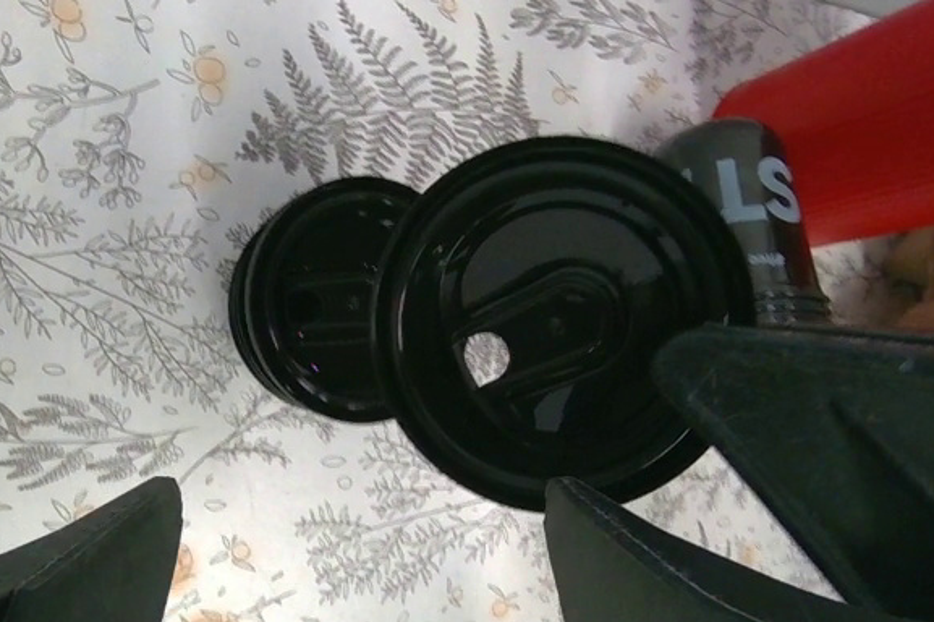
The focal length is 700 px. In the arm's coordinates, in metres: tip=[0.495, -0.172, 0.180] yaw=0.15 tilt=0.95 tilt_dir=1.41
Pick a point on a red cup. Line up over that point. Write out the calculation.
Red cup: at (908, 114)
Going straight down, the gripper lands at: (219, 445)
Offset right in the image ≈ 0.275 m
Offset up in the image ≈ 0.147 m
Image right, in the arm's axes = (cos(yaw), sin(yaw)) = (cos(0.15), sin(0.15)) = (0.989, 0.149)
Image up, in the arm's axes = (-sin(yaw), cos(yaw)) = (-0.149, 0.989)
Move = offset right × image right + offset up × image up = 0.275 × (0.989, 0.149) + 0.147 × (-0.149, 0.989) = (0.250, 0.186) m
Target = tip + move = (0.495, -0.172) + (0.250, 0.186) = (0.745, 0.014) m
Length of the move = √(0.250² + 0.186²) = 0.312 m
Lined up already (within 0.02 m)? 0.312 ≥ 0.02, so no
